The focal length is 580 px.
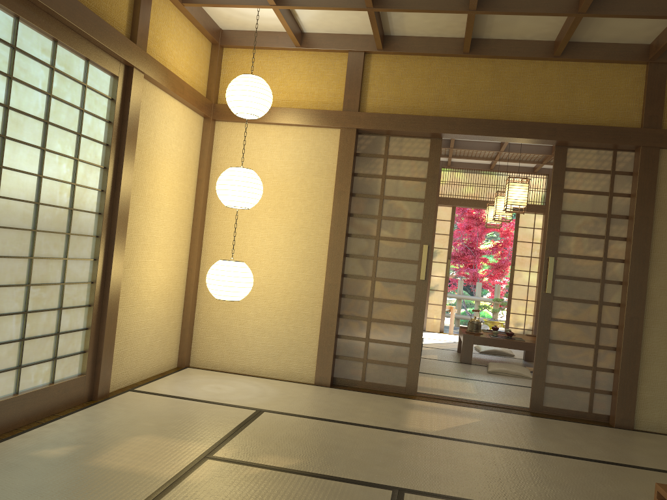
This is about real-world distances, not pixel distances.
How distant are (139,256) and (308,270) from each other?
4.76ft

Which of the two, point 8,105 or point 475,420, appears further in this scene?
point 475,420

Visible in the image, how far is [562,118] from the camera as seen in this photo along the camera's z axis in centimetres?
473

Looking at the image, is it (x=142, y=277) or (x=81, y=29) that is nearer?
(x=81, y=29)

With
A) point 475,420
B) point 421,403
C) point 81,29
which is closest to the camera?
point 81,29

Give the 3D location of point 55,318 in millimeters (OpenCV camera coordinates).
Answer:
(-1643, 406, 3416)

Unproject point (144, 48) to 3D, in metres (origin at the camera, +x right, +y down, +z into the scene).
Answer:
(-1.30, -1.38, 3.96)

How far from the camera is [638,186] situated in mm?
4564

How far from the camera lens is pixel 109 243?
384cm

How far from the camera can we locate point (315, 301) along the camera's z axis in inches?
198

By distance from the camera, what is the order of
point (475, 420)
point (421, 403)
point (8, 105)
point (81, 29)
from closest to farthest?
point (8, 105), point (81, 29), point (475, 420), point (421, 403)

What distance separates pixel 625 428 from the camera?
4.52m

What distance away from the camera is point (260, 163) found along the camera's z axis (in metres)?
5.15

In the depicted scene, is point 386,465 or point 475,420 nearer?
point 386,465

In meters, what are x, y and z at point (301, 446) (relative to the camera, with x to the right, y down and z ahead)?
(-0.18, 1.12, 3.30)

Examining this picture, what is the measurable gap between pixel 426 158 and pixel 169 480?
3.40 m

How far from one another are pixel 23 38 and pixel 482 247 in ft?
47.4

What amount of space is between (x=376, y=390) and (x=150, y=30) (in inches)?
133

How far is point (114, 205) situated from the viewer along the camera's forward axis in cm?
384

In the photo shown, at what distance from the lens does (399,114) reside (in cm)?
489

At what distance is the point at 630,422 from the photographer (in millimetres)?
4514

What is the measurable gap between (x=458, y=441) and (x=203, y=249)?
2.78 m

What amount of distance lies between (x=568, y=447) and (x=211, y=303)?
3.09 m
